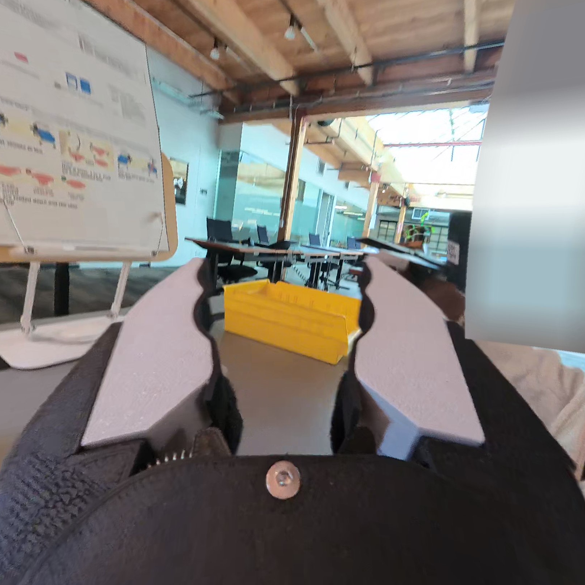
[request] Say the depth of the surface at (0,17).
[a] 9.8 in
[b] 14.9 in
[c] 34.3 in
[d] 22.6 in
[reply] b
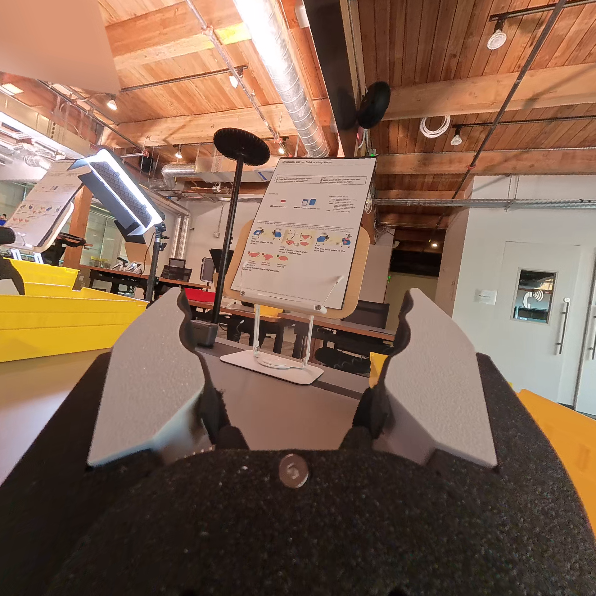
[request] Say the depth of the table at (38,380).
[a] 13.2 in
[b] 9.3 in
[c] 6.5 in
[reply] a
